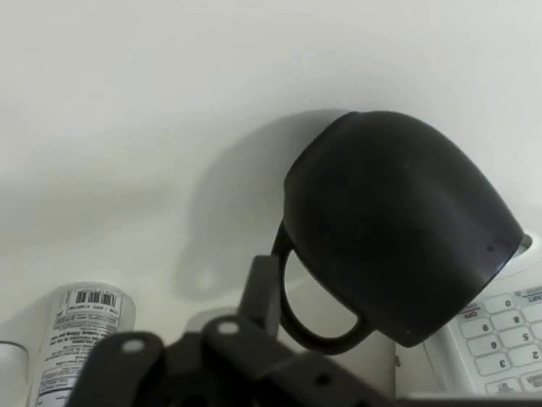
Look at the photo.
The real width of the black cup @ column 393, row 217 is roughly 13.6 cm.
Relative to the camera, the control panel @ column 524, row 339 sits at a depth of 29.5 cm.
